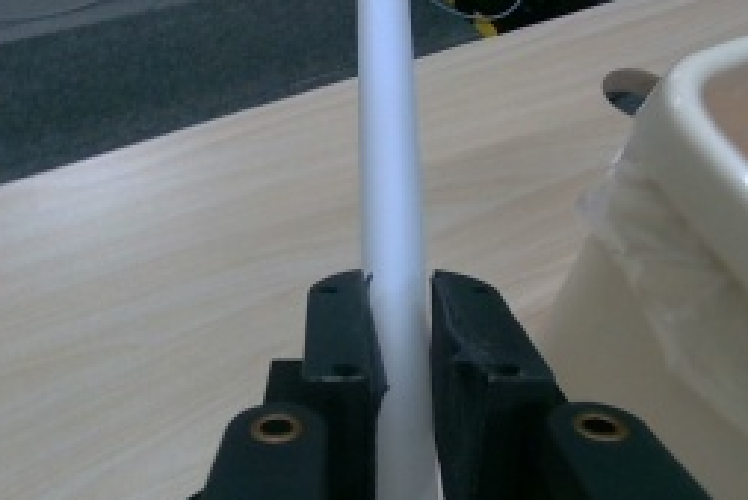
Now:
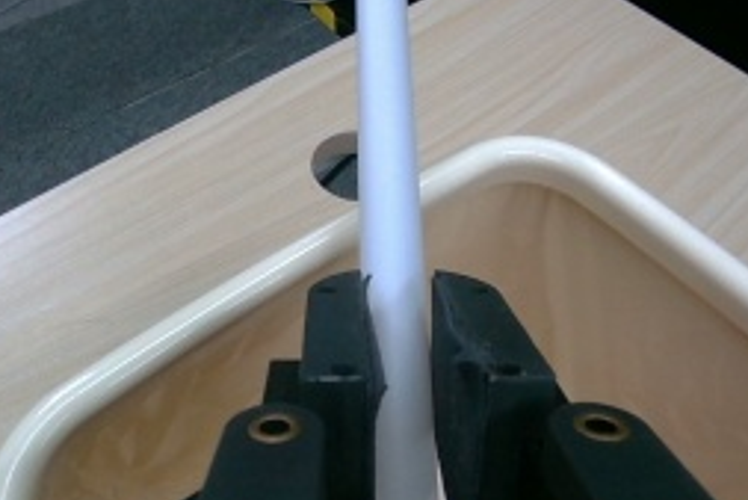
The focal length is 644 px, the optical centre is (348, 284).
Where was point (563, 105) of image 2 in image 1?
out of view
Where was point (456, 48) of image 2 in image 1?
[721, 21]
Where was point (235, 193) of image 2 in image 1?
[535, 98]
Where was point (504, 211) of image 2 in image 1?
out of view
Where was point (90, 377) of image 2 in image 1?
[703, 53]
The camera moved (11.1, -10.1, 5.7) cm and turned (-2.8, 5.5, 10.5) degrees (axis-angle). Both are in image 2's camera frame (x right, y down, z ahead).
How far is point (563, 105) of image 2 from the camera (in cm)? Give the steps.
In image 1: out of view, so can't triangulate
Depth by eye ≈ 38.2 cm
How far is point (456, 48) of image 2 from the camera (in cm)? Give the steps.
In image 1: (721, 21)
Lens distortion: small
Without the rotation = (721, 21) rotated by (2.8, -5.5, -10.5) degrees = (596, -61)
Disparity in x = 596 - 456 = 140 px
Pixels from centre = 596 - 348 = 248 px
Depth = (focal length × move right - pixels from centre × move ahead) / disparity = (644 × 11.1 - 248 × 5.7) / 140 = (7148.4 - 1413.6) / 140 = 5734.8 / 140 = 41.0 cm
